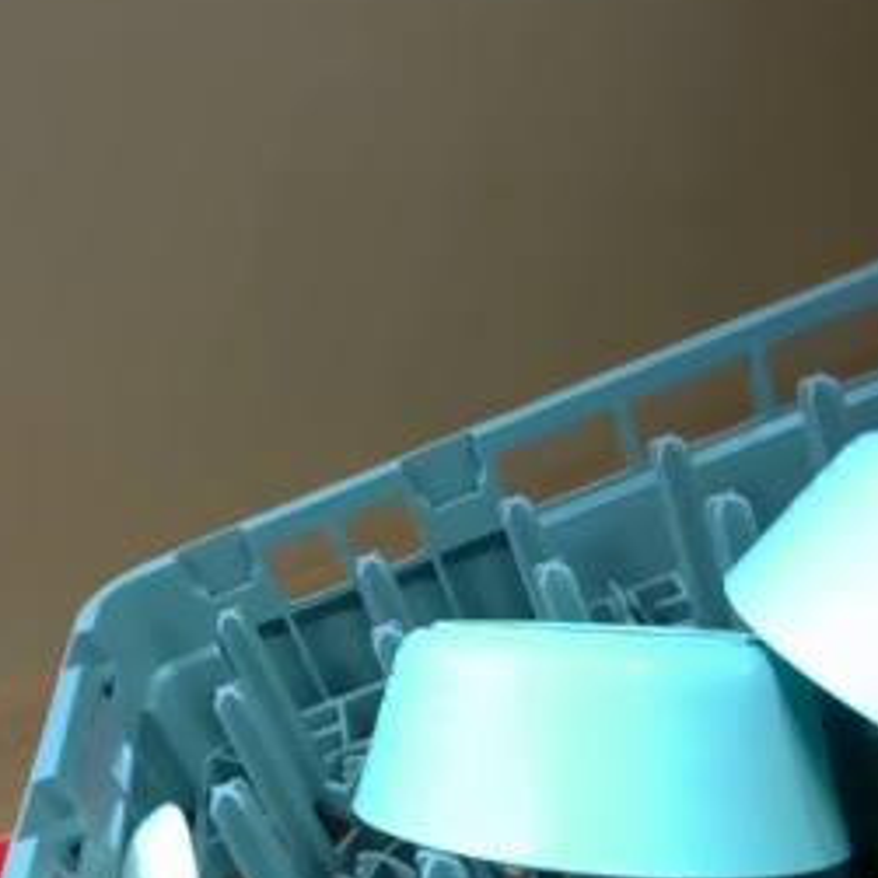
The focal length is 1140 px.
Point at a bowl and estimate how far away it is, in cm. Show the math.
Pixel: (589, 750)
Edges: (371, 739), (822, 762)
Size in pixels = √((822 − 371)² + (762 − 739)²) = 452 px
Real size ≈ 10.1 cm
Depth = focal length × real size / size in pixels = 1140 × 10.1 / 452 = 25.5 cm
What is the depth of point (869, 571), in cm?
23.7
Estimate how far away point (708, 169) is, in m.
0.536
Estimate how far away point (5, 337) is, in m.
0.580
